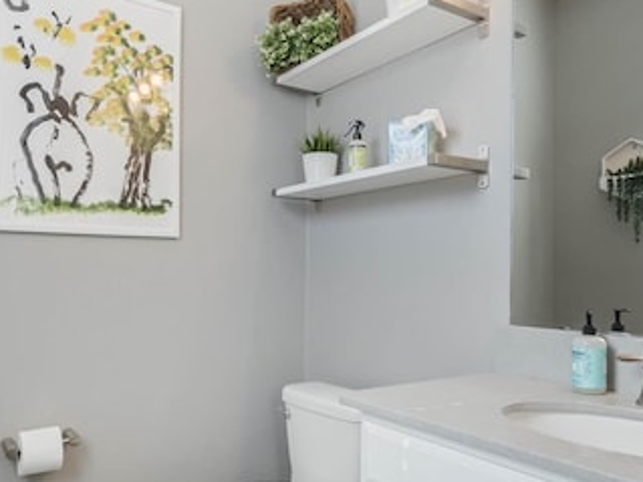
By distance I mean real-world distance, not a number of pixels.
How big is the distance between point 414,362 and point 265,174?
0.91 metres

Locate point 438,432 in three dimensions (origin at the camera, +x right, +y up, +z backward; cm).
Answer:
(22, -36, -105)

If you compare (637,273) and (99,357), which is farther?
(99,357)

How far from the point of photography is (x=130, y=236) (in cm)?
182

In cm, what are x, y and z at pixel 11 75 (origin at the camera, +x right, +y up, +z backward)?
(-92, 49, -162)

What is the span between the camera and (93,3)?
1.79m

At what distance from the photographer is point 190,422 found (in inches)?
75.9

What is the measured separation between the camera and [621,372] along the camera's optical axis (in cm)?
133

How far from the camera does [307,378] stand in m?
2.22

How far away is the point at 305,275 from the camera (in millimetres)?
2266

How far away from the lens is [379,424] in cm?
119

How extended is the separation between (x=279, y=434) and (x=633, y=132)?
1557mm

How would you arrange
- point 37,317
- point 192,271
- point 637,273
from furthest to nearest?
point 192,271 > point 37,317 > point 637,273

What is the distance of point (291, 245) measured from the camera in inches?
87.9

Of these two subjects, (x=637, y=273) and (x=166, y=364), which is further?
(x=166, y=364)

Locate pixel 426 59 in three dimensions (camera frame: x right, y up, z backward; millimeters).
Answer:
(324, 569, -1829)

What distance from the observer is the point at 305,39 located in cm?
200

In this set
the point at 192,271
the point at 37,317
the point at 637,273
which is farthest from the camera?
the point at 192,271

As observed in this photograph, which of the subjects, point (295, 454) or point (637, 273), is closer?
point (637, 273)

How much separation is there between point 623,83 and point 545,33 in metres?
0.26

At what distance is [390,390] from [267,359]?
35.8 inches

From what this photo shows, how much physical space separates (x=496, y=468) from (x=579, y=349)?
492mm

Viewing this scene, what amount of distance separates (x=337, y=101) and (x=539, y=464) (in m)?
1.60
